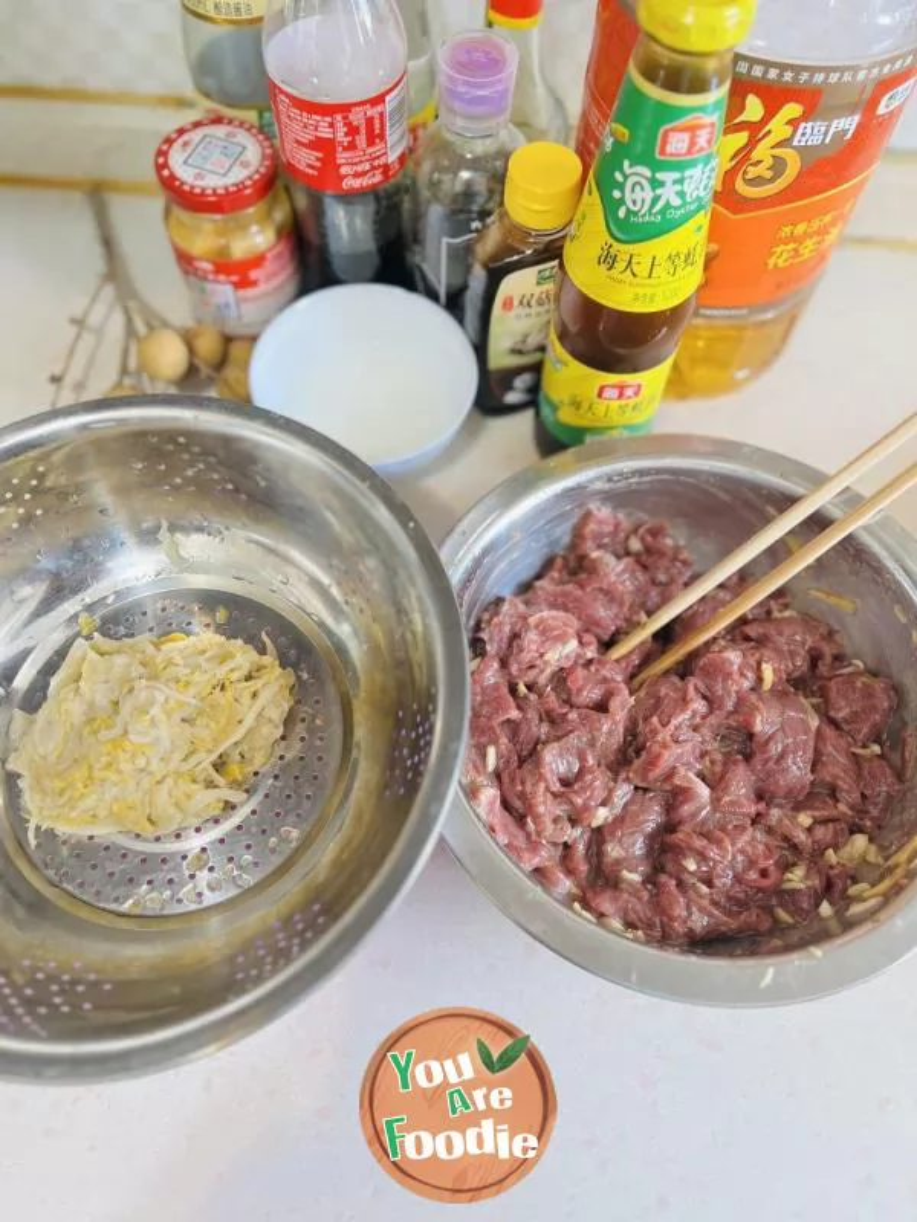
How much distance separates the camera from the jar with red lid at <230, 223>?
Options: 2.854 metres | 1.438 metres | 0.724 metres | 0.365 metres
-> 0.724 metres
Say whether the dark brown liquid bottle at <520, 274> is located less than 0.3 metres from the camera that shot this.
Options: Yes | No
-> No
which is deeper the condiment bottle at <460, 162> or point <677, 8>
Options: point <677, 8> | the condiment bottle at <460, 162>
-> the condiment bottle at <460, 162>
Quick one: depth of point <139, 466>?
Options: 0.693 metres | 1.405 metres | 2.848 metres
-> 0.693 metres
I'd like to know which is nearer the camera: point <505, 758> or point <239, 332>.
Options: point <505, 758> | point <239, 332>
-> point <505, 758>
